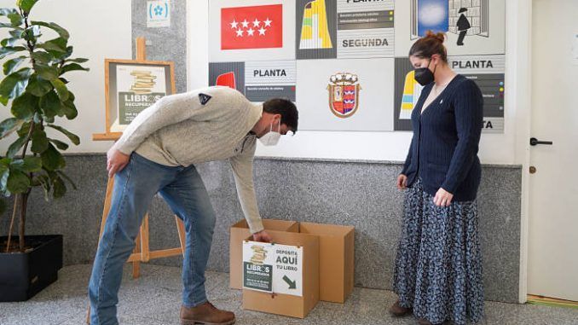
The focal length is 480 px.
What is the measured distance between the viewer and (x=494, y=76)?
2.39 metres

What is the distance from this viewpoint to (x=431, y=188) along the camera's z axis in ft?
6.78

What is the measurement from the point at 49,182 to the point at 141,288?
749 mm

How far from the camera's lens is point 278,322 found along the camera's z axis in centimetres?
223

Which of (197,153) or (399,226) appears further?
(399,226)

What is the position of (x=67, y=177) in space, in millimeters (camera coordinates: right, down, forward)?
(-1307, 86, 2859)

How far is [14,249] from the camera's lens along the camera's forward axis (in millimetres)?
2600

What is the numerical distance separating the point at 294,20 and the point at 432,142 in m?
1.11

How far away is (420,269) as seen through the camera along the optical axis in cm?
212

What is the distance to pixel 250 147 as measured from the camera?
2.12 metres

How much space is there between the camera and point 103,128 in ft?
9.87

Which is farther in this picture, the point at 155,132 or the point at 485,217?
the point at 485,217

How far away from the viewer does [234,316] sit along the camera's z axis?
223 cm

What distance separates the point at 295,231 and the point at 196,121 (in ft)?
3.32

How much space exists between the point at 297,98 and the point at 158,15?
1.00m

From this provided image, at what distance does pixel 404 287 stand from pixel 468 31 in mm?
1291

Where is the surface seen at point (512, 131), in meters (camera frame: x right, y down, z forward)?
(1.11, -0.15, 2.39)

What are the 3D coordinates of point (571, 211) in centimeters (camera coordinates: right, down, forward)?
(147, 25, 252)

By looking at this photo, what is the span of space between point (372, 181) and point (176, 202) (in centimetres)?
107

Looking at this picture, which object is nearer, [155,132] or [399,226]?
[155,132]

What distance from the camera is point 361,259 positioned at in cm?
267
